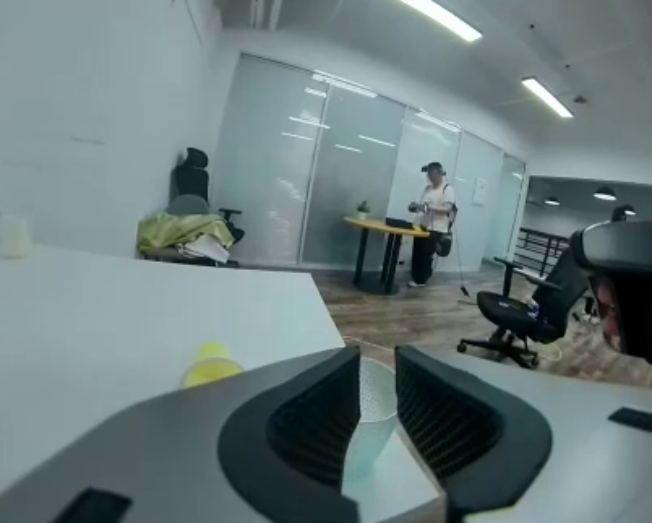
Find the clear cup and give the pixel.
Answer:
(372, 413)

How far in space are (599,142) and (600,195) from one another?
165.4cm

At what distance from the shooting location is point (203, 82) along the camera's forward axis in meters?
1.887

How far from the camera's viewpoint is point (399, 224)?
2.323 metres

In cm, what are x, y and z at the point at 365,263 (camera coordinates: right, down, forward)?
(47.8, 3.5, 295.9)

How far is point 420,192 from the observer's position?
9.573ft

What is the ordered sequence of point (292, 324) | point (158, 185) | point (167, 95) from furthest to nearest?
1. point (158, 185)
2. point (167, 95)
3. point (292, 324)

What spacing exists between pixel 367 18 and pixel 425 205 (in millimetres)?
2388

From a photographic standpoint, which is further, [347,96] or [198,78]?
[347,96]

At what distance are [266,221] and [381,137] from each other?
64.10 inches

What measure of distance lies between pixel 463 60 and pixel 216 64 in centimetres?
319.0

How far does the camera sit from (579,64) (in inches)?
59.72

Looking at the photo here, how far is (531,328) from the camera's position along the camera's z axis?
1095 millimetres

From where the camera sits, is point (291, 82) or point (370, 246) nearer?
point (291, 82)

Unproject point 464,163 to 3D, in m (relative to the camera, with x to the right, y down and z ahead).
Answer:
(1.966, -1.405, 2.960)

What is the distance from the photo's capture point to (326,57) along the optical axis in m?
2.159

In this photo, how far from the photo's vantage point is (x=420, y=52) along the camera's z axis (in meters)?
2.309

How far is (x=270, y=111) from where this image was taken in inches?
88.15
